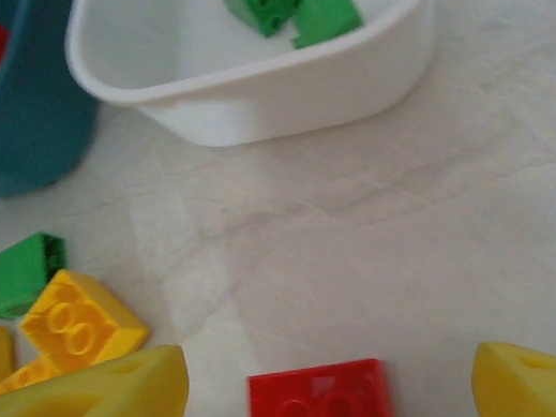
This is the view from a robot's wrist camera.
- Along the approach axis only, how far from the fingertips to the white bin located at <306, 109> in inches?
= 4.3
- does the red brick located at <320, 412> fall within 1.1 inches of gripper tips
= No
- Before grasping, in my camera's picture, do I need to go up or down to point straight at the white bin located at <306, 109>?
= up
- Where does the white bin located at <306, 109> sit laterally compared with the fingertips in inches? Positive means right.
= -0.3
